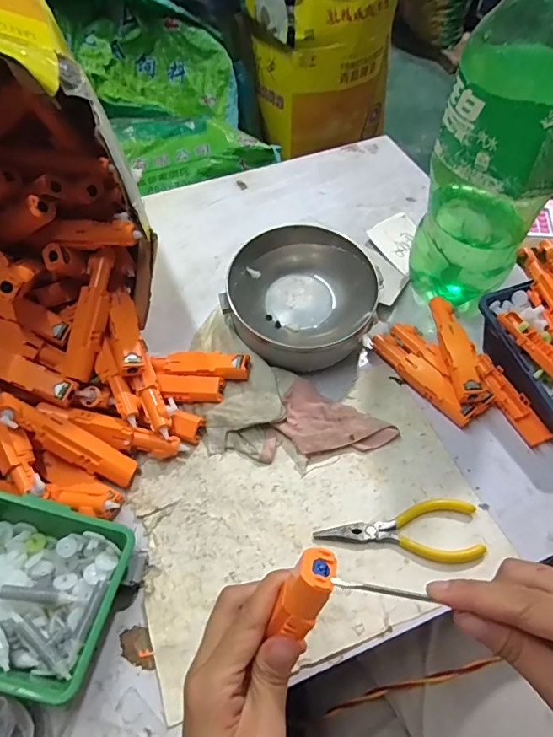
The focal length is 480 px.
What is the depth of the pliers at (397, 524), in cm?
38.0
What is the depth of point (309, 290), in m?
0.456
